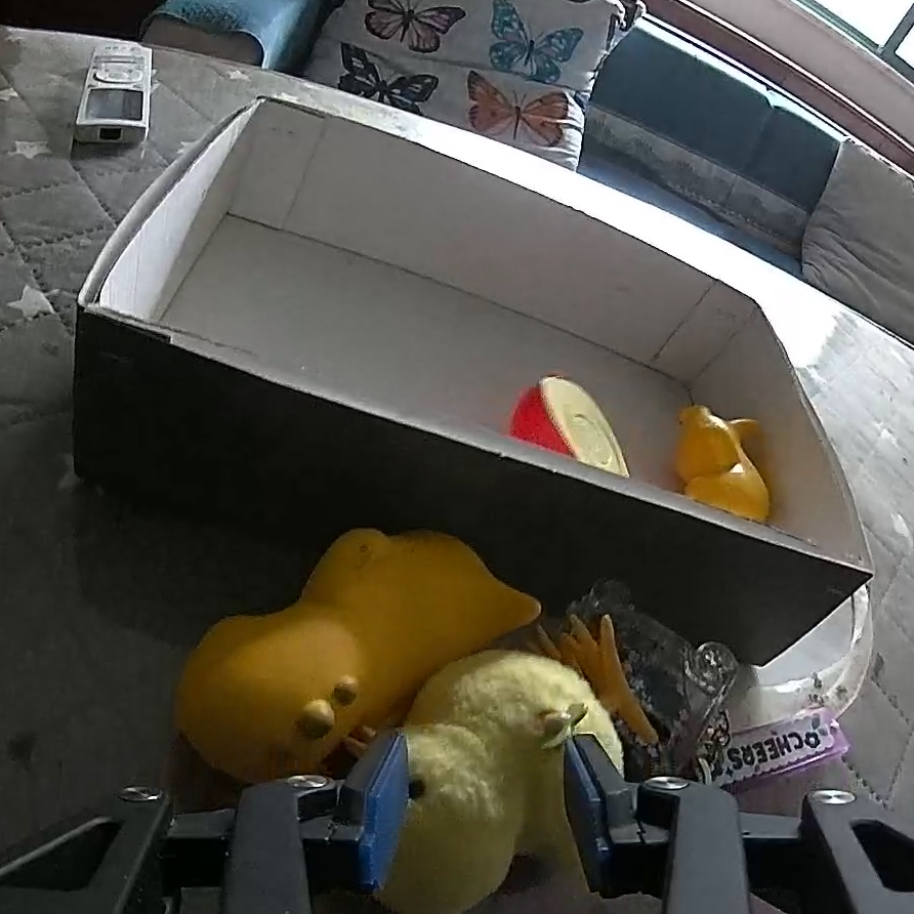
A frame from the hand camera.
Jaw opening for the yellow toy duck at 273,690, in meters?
0.040 m
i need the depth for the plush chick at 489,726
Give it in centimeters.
17.8 cm
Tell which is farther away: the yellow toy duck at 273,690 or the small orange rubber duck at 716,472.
The small orange rubber duck
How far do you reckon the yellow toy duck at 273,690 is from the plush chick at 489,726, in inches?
2.0 in
